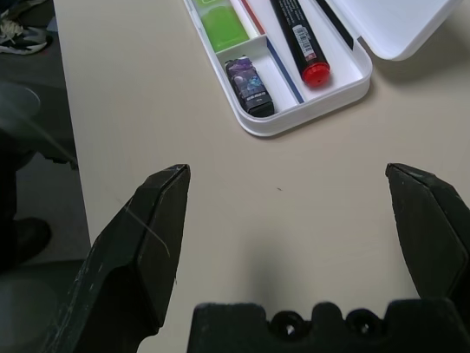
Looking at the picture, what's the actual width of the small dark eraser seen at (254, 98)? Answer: 17 mm or so.
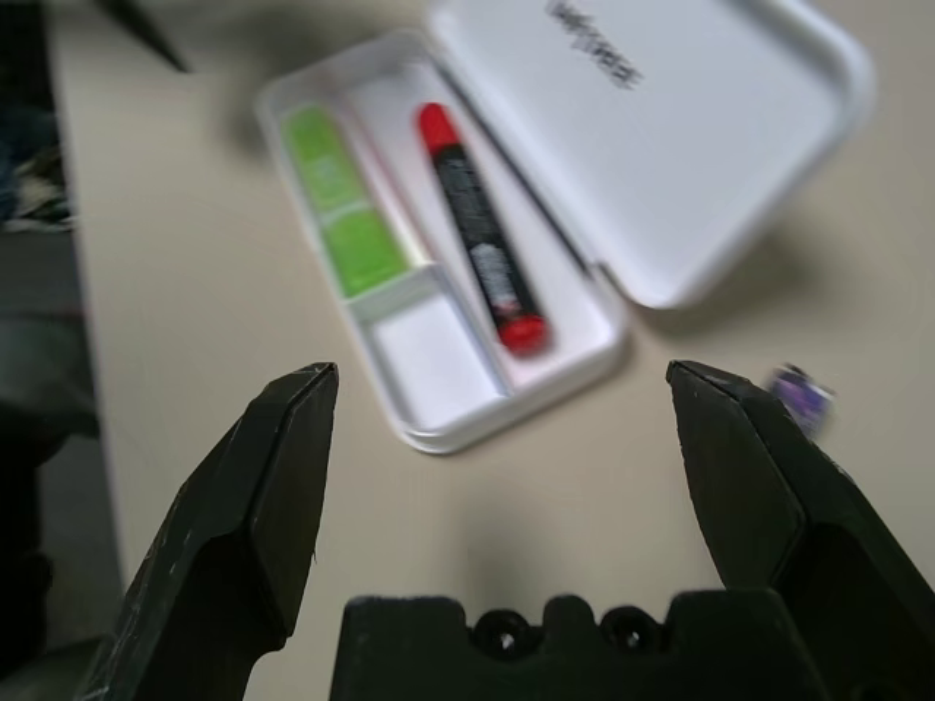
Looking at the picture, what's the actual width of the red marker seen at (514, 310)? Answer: 15 mm or so.
